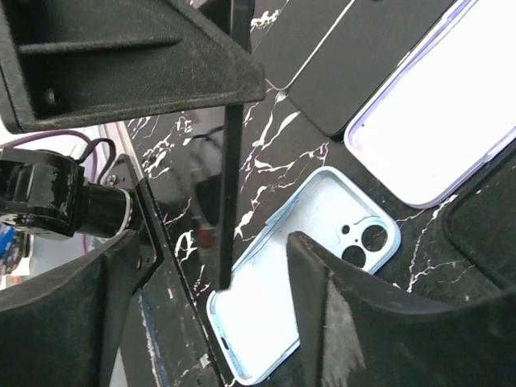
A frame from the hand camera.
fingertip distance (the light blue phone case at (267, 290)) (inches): 5
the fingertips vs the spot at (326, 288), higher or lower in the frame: higher
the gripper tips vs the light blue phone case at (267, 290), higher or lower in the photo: higher
